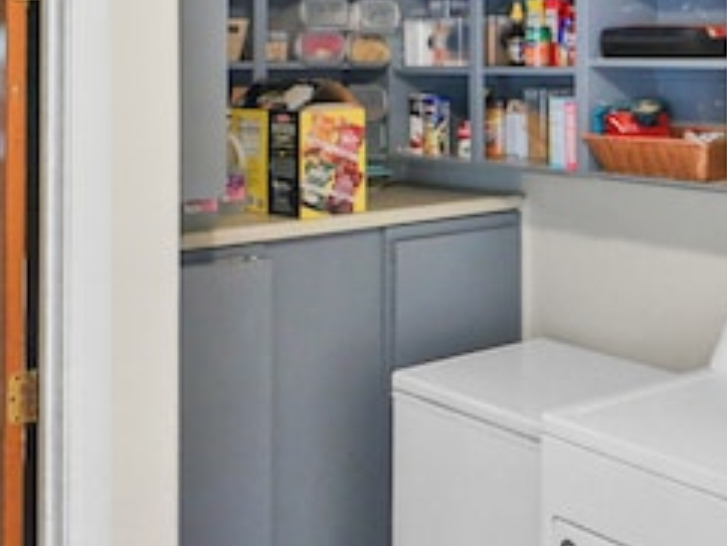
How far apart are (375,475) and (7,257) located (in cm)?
140

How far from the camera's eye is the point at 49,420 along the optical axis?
2.13 metres

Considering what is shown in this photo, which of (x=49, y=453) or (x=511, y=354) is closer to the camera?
(x=49, y=453)

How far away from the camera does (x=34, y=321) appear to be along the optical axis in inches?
86.1

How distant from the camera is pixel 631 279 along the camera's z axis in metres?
3.26

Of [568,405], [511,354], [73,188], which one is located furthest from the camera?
[511,354]

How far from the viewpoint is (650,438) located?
7.31 ft

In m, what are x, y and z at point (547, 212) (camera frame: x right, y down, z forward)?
(0.53, -0.17, 3.50)

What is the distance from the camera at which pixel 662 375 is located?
114 inches

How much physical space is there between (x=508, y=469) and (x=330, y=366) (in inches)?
25.8

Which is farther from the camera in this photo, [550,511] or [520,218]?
[520,218]

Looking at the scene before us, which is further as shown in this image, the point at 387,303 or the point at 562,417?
the point at 387,303

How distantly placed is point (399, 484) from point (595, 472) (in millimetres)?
870

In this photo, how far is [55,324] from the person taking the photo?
210cm

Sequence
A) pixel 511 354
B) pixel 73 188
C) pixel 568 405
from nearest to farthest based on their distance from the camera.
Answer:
pixel 73 188 → pixel 568 405 → pixel 511 354

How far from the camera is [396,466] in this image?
307 cm

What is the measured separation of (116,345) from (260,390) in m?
0.96

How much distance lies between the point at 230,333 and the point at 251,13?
1.05 m

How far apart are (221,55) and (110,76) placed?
0.79m

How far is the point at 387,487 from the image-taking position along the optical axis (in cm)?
332

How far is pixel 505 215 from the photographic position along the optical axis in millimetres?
3503

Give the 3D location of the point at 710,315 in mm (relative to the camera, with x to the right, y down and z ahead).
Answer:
(878, 108, 3048)

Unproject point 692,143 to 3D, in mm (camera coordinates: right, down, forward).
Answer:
(736, -292, 2701)
